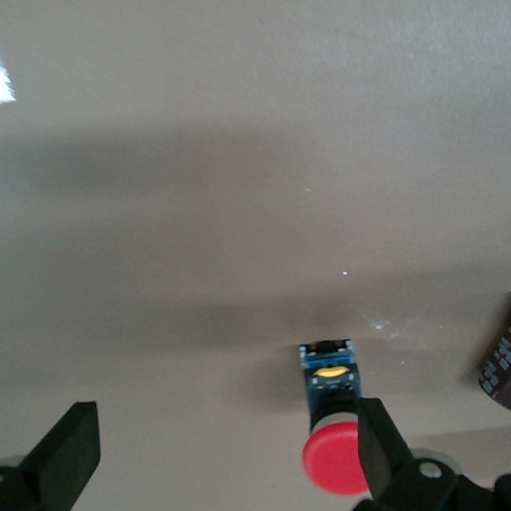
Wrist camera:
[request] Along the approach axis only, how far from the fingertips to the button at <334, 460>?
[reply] Approx. 2.4 cm.
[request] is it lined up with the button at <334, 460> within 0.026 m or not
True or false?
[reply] False.
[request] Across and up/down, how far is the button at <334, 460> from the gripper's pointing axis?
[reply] 4.4 cm to the right, 3.5 cm down.
